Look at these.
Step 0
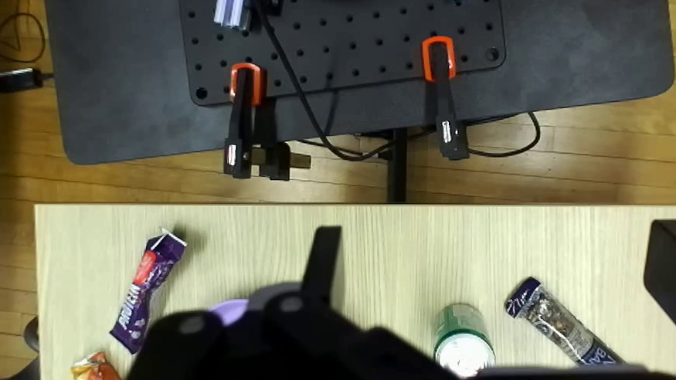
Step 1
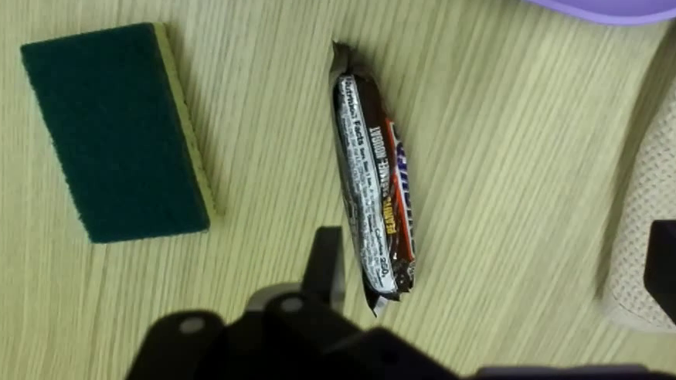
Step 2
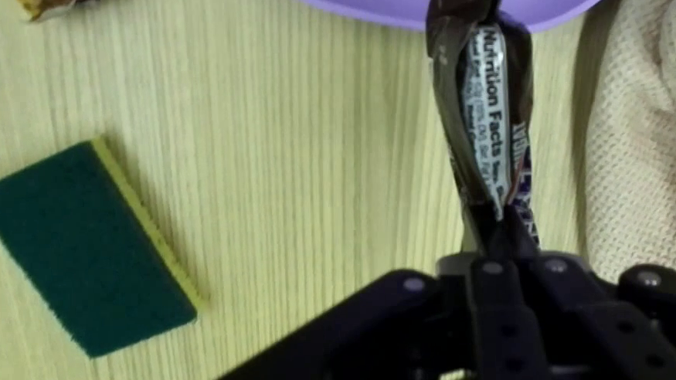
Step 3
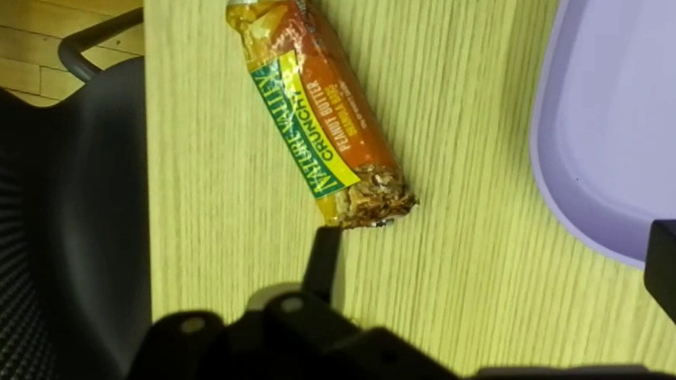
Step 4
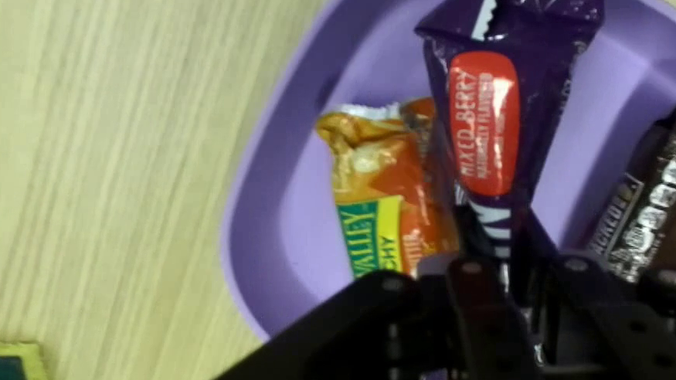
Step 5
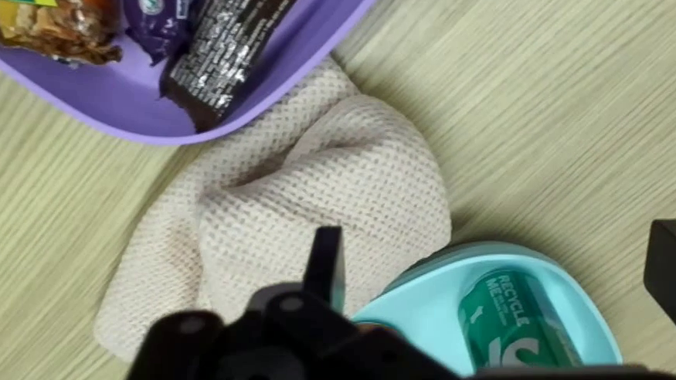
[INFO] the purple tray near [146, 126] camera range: 26.9 centimeters
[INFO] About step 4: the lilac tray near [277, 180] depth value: 23.2 centimeters
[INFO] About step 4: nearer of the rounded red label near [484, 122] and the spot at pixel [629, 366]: the spot at pixel [629, 366]
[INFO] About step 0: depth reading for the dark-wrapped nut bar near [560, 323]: 56.1 centimeters
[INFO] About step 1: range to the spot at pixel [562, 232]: 29.6 centimeters
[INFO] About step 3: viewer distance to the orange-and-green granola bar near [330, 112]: 25.5 centimeters
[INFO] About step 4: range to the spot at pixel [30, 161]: 25.5 centimeters
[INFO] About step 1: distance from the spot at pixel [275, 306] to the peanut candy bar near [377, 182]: 17.3 centimeters
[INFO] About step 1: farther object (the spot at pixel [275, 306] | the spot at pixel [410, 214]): the spot at pixel [410, 214]
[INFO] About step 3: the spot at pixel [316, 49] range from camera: 24.8 centimeters
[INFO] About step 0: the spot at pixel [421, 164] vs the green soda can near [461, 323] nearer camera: the green soda can near [461, 323]
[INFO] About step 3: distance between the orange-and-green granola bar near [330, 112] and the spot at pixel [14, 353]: 48.6 centimeters
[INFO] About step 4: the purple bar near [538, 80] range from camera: 13.1 centimeters
